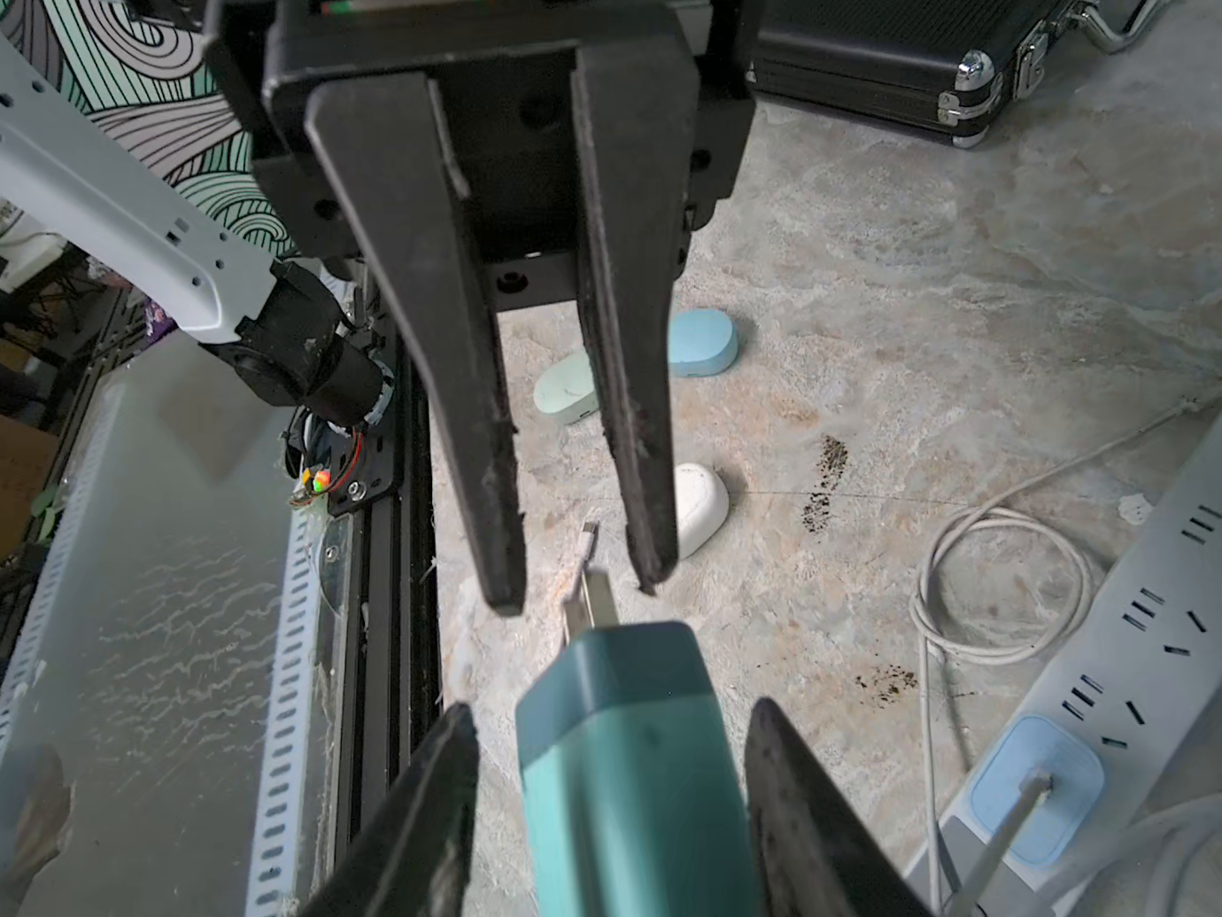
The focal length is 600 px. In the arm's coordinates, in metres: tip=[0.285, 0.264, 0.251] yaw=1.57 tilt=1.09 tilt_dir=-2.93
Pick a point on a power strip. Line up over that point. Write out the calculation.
Power strip: pixel (1126, 683)
Spot straight below the gripper: (793, 790)
Offset right in the picture ≈ 0.138 m
Offset up in the picture ≈ 0.032 m
Picture right, in the arm's axes = (cos(yaw), sin(yaw)) = (cos(1.57), sin(1.57)) = (0.001, 1.000)
Picture up, in the arm's axes = (-sin(yaw), cos(yaw)) = (-1.000, 0.001)
Move = offset right · picture right + offset up · picture up = 0.138 · (0.001, 1.000) + 0.032 · (-1.000, 0.001) = (-0.032, 0.138) m
Goal = tip + move = (0.285, 0.264) + (-0.032, 0.138) = (0.253, 0.402) m
Distance to move = √((-0.032)² + 0.138²) = 0.142 m
Already lined up (within 0.02 m)? 0.142 ≥ 0.02, so no
